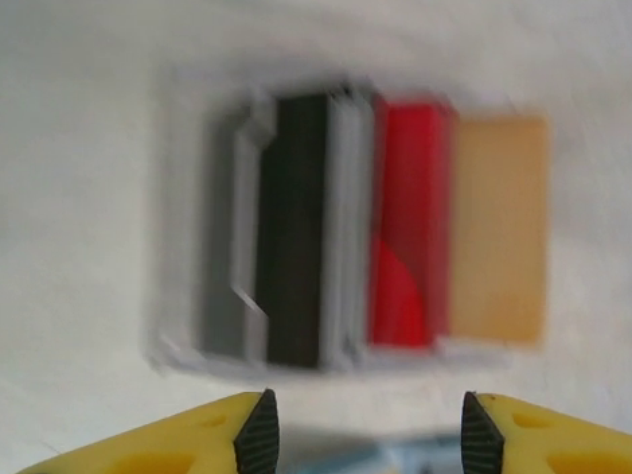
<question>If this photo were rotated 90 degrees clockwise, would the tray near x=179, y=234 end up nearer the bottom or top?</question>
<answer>top</answer>
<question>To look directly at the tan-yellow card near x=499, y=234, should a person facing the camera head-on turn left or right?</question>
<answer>left</answer>
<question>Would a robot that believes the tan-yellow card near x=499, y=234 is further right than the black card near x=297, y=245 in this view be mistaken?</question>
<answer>no</answer>
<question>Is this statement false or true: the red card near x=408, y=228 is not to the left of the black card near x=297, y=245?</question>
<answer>true</answer>
